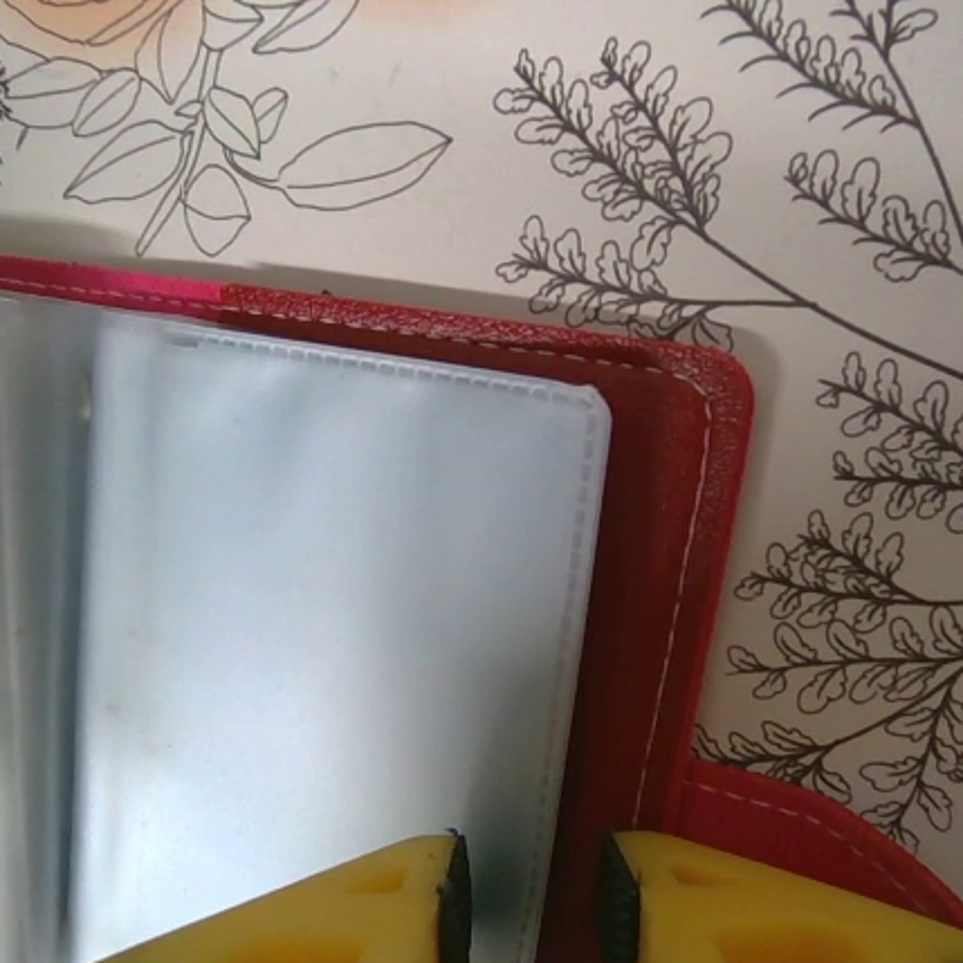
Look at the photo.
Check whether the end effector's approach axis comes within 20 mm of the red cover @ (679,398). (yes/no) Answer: No
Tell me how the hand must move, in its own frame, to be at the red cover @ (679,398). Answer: Right by 14 mm, up by 48 mm, forward by 14 mm
